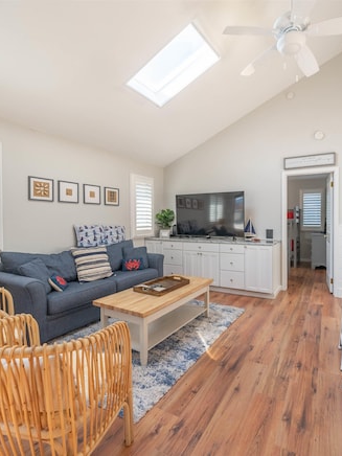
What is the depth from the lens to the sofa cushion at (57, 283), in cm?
280.1
